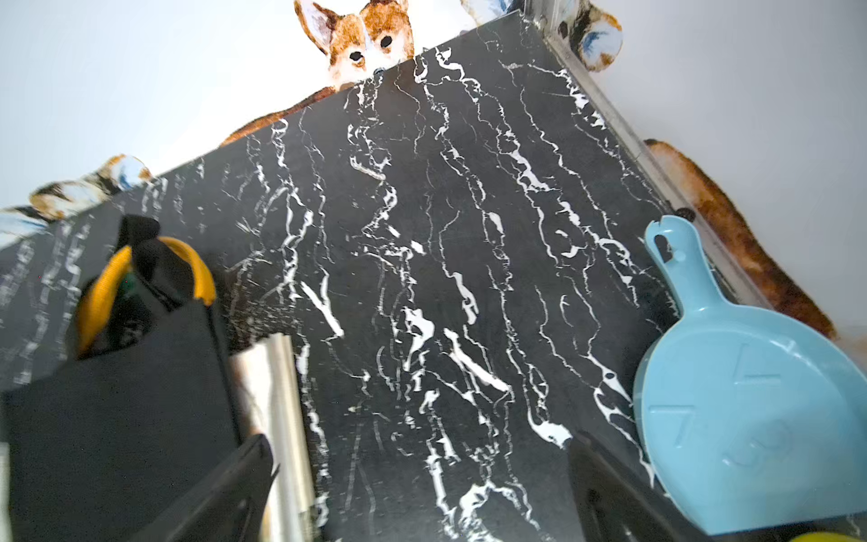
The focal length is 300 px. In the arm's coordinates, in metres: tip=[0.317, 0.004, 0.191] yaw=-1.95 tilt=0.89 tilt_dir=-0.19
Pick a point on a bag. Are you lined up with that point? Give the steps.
Bag: pixel (117, 422)
Where the gripper would land if it went straight down: (470, 426)
Error right in the picture ≈ -0.342 m
Error up in the picture ≈ -0.001 m
Picture right, in the arm's axes = (cos(yaw), sin(yaw)) = (cos(-1.95), sin(-1.95)) = (-0.370, -0.929)
Picture up, in the arm's axes = (-sin(yaw), cos(yaw)) = (0.929, -0.370)
Move = error right * picture right + error up * picture up = -0.342 * (-0.370, -0.929) + (-0.001) * (0.929, -0.370) = (0.126, 0.318) m
Goal = tip + move = (0.317, 0.004) + (0.126, 0.318) = (0.443, 0.322) m
Distance to move = sqrt(0.126^2 + 0.318^2) = 0.342 m
Lined up (within 0.02 m)? 0.342 >= 0.02, so no
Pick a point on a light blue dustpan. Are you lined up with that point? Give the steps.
Light blue dustpan: pixel (751, 398)
Where the gripper would land if it went straight down: (470, 426)
Error right in the picture ≈ 0.203 m
Error up in the picture ≈ 0.021 m
Picture right, in the arm's axes = (cos(yaw), sin(yaw)) = (cos(-1.95), sin(-1.95)) = (-0.370, -0.929)
Picture up, in the arm's axes = (-sin(yaw), cos(yaw)) = (0.929, -0.370)
Move = error right * picture right + error up * picture up = 0.203 * (-0.370, -0.929) + 0.021 * (0.929, -0.370) = (-0.056, -0.196) m
Goal = tip + move = (0.317, 0.004) + (-0.056, -0.196) = (0.261, -0.192) m
Distance to move = sqrt((-0.056)^2 + (-0.196)^2) = 0.204 m
Lined up (within 0.02 m)? 0.204 >= 0.02, so no
